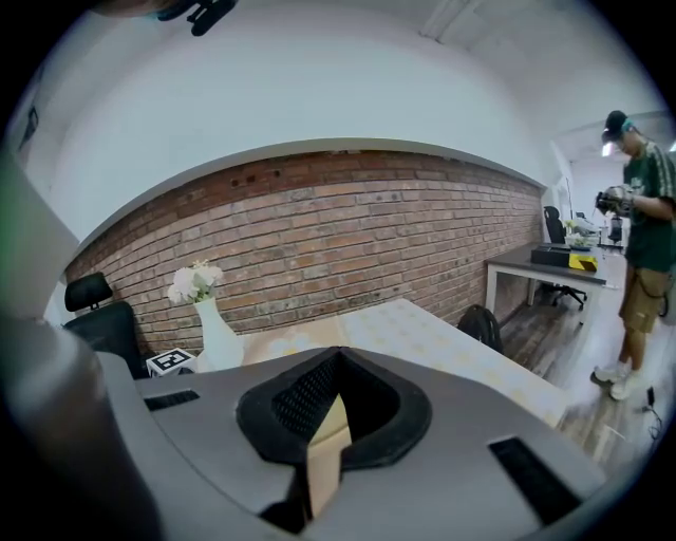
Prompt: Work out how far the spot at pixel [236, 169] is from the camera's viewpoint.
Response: 58.6 cm

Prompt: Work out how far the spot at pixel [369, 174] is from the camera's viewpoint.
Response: 69.6 cm

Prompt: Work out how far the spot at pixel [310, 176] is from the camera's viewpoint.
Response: 65.3 cm

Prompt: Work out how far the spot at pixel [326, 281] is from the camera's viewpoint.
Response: 72.7 cm

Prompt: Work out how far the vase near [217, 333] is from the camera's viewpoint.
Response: 33.5 cm

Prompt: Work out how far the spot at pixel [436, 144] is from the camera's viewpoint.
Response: 58.9 cm

